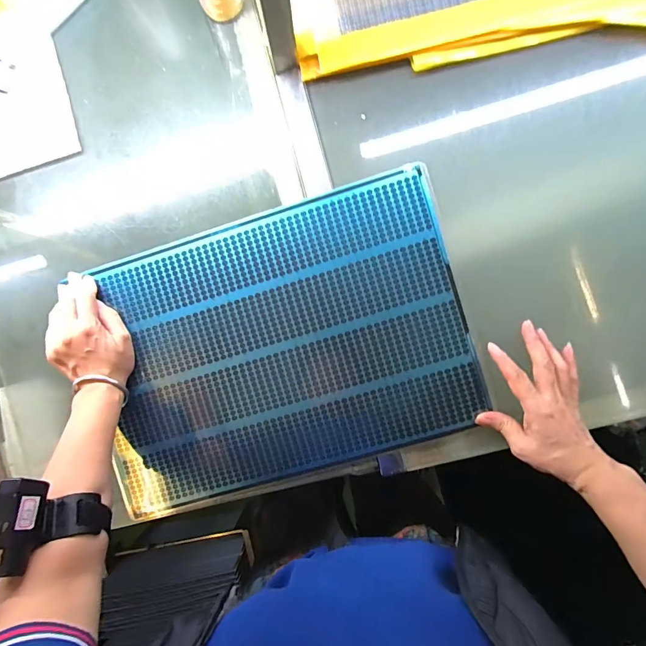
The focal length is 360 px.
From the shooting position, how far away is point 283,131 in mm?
441

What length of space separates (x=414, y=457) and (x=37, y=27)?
0.69m

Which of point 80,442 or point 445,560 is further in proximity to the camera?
point 80,442

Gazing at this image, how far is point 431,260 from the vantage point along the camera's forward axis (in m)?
0.43

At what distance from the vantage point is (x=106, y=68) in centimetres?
43.9

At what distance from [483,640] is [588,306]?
1.581 ft

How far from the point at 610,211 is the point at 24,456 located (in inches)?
34.06

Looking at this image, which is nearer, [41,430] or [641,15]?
[641,15]

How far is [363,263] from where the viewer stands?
0.43 meters

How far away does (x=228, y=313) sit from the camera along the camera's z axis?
437mm

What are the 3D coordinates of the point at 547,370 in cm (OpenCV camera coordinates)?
(23.9, 5.2, 39.9)

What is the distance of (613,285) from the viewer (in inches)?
20.15

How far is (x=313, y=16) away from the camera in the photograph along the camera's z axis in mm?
425

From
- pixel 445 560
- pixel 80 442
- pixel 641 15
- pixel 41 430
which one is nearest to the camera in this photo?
pixel 445 560

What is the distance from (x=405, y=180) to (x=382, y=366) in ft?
0.72

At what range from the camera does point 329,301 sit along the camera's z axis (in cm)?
43.4

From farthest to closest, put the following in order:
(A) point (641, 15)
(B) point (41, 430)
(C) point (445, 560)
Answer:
(B) point (41, 430), (A) point (641, 15), (C) point (445, 560)

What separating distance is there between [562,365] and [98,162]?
1.949 feet

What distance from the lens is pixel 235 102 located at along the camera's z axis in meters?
0.45

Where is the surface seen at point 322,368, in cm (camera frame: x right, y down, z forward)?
(-0.2, 5.6, 43.4)

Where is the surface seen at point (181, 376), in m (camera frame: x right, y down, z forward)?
(-0.178, 0.068, 0.440)

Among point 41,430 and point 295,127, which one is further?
point 41,430

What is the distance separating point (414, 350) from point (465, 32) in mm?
364
